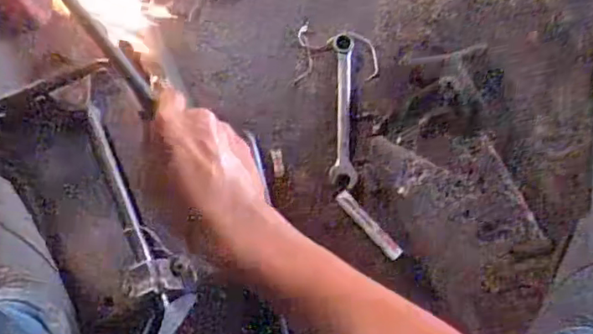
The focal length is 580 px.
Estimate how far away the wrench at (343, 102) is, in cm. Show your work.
Edges: (345, 34), (345, 188)
Actual size across the line of sight ≈ 18.9 cm
Size in the image = 188 - 34 = 154 px
Distance = focal length × actual size / size in the image = 580 × 18.9 / 154 = 71.2 cm
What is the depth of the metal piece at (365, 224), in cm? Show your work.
Edges: (338, 192), (398, 258)
Actual size across the line of sight ≈ 10.4 cm
Size in the image = √((398 - 338)² + (258 - 192)²) = 89 px
Distance = focal length × actual size / size in the image = 580 × 10.4 / 89 = 67.8 cm
